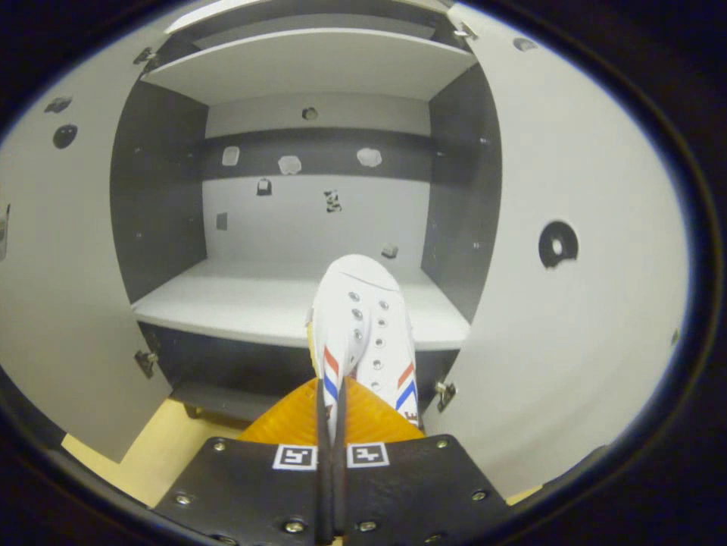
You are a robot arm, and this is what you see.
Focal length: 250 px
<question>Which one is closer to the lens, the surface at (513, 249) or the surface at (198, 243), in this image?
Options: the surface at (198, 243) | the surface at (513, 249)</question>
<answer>the surface at (513, 249)</answer>
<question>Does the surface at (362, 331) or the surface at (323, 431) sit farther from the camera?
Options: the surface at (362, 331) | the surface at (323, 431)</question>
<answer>the surface at (362, 331)</answer>
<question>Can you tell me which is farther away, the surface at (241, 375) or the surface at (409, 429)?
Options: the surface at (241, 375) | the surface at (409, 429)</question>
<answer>the surface at (241, 375)</answer>
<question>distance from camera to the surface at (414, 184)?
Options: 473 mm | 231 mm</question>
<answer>473 mm</answer>
